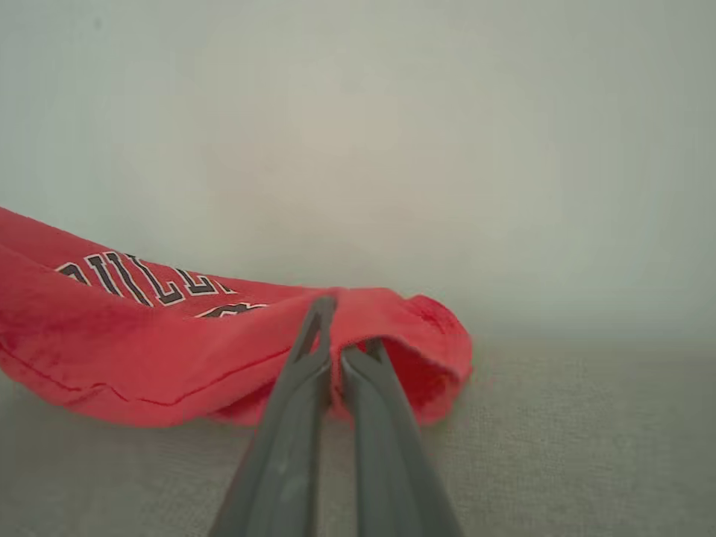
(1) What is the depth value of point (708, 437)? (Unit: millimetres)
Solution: 217 mm
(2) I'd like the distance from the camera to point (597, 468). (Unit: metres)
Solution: 0.200 m
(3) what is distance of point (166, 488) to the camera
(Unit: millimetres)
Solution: 196 mm
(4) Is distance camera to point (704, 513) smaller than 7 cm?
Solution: no
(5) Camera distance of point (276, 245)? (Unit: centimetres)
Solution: 45.6 cm
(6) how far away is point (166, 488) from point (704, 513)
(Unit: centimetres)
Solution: 29.4 cm
